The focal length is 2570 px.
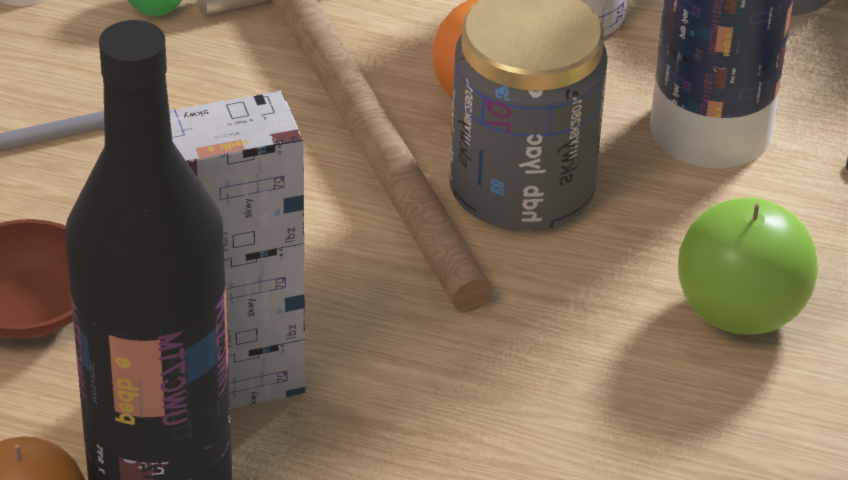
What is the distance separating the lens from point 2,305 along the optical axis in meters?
1.460

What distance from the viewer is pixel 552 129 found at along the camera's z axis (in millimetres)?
1464

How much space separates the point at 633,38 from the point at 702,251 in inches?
10.69

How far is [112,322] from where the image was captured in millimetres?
1237

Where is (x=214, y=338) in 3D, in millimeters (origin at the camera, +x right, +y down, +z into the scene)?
(-103, 49, 1268)

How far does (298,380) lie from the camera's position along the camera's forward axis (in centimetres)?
141.2

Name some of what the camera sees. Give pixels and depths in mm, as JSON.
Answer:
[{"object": "jar", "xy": [527, 111], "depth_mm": 1453}]

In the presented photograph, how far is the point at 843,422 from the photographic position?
4.644 feet

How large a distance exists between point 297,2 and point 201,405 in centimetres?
42.4

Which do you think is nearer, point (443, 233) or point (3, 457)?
point (3, 457)

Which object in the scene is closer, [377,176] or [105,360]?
[105,360]

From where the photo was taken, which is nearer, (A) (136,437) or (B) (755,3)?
(A) (136,437)

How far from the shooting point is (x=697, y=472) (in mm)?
1385

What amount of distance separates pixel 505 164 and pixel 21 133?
0.990 ft

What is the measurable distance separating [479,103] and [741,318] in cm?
19.2

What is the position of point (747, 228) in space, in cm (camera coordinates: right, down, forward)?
(17.9, -0.6, 142.3)

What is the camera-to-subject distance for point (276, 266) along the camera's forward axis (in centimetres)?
134.8

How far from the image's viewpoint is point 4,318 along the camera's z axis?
1452mm
